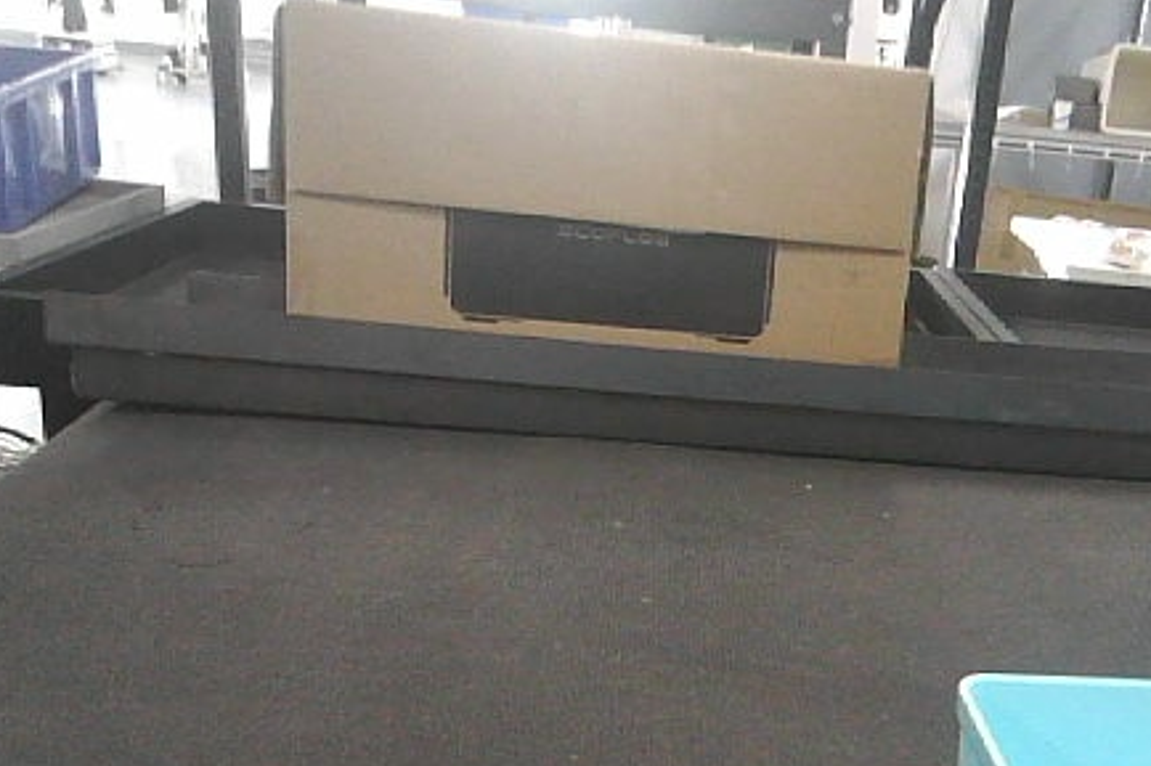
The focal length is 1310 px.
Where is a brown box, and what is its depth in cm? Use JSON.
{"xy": [651, 184], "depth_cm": 96.4}
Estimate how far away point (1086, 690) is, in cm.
52.3
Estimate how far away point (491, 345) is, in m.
0.970
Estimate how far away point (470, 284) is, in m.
0.978
